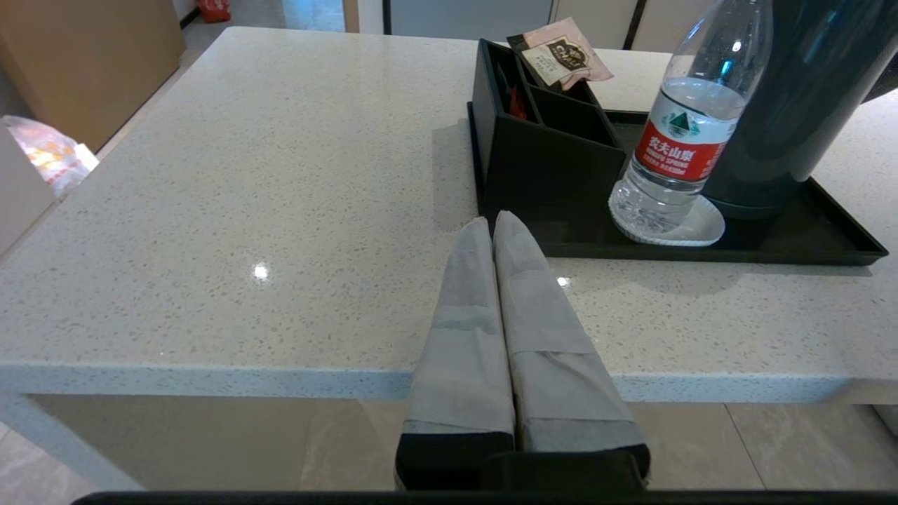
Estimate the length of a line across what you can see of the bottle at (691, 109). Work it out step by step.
True size ≈ 6.1 cm
Edges: (658, 93), (734, 131)
Apparent size = √((734 − 658)² + (131 − 93)²) = 85 px
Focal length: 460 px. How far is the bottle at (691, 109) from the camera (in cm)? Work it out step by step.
Depth = focal length × true size ÷ apparent size = 460 × 6.1 ÷ 85 = 33.0 cm
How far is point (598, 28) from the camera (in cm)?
186.3
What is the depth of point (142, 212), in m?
0.393
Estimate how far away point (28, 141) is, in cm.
130.9
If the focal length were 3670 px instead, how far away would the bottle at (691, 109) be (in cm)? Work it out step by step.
Depth = focal length × true size ÷ apparent size = 3670 × 6.1 ÷ 85 = 263.4 cm
